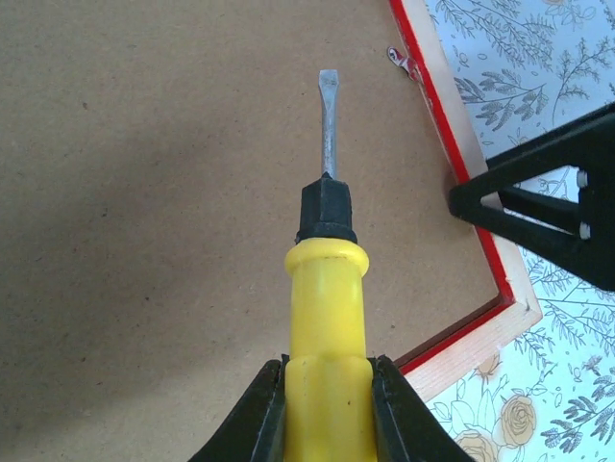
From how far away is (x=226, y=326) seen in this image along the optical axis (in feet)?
0.520

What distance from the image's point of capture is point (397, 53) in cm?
21.3

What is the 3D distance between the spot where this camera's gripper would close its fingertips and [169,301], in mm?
80

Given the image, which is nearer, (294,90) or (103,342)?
(103,342)

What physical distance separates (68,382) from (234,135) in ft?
0.356

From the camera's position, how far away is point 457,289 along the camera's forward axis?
0.207 meters

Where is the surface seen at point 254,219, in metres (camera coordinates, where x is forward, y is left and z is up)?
(0.169, 0.021, 0.004)

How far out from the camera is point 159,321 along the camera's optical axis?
0.152 m

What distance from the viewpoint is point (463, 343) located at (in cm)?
20.1

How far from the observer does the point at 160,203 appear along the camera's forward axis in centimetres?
15.6

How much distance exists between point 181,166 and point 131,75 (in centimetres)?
3.9

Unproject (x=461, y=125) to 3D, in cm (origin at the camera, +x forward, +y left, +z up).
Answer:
(21.8, -8.2, 5.6)

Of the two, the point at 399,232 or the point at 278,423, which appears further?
the point at 399,232

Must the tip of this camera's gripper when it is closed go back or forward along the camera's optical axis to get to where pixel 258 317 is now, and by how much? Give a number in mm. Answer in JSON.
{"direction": "forward", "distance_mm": 69}

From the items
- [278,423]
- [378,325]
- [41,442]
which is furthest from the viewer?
[378,325]

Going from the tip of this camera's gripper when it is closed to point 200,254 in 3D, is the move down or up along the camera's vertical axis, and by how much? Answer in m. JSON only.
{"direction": "up", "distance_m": 0.025}

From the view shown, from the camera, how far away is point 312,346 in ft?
0.260

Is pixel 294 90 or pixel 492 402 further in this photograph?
pixel 492 402

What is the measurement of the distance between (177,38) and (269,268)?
99 millimetres

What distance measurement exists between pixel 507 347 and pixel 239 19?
0.216 m

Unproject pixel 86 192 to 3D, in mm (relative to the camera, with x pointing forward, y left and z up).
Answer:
(151, 79, 14)

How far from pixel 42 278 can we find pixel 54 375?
3.3 centimetres

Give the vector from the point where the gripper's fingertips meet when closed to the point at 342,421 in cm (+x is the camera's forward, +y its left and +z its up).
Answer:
(-3.3, -0.1, 0.6)

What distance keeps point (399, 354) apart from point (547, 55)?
236 mm

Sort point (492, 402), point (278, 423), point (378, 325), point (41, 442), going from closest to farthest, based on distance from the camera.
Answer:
point (278, 423)
point (41, 442)
point (378, 325)
point (492, 402)

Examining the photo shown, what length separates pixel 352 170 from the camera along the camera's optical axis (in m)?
0.191

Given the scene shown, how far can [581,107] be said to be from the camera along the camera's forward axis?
0.943 feet
